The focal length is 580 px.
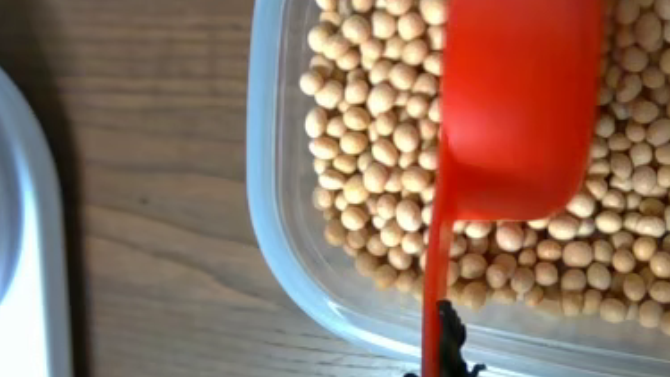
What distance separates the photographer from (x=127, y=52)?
25.5 cm

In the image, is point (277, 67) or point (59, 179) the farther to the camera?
point (59, 179)

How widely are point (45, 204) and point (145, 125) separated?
0.054m

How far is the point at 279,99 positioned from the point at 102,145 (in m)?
0.146

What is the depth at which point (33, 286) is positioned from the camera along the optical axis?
26.1 cm

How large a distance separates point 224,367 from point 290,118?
14.3cm

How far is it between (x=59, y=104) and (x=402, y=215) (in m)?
0.190

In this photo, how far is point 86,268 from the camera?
27.8 cm

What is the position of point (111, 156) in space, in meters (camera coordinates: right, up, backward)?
(-0.093, 0.013, -0.265)

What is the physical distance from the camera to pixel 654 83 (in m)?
0.131

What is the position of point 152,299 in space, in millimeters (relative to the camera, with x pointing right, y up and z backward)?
(-78, -49, -264)

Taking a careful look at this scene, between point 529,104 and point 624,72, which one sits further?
point 624,72

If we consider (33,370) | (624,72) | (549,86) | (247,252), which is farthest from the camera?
(33,370)

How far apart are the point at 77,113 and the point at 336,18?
6.55 inches

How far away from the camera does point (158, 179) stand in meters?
0.256

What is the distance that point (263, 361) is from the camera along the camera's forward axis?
24.3cm

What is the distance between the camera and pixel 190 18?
241 mm

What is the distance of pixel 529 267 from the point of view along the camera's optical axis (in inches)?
5.65

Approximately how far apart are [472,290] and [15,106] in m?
0.212

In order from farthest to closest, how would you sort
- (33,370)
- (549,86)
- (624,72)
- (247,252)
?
(33,370)
(247,252)
(624,72)
(549,86)

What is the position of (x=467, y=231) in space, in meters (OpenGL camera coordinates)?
(0.034, -0.011, -0.146)

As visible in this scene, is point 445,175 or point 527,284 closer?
point 445,175

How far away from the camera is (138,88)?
0.255 metres
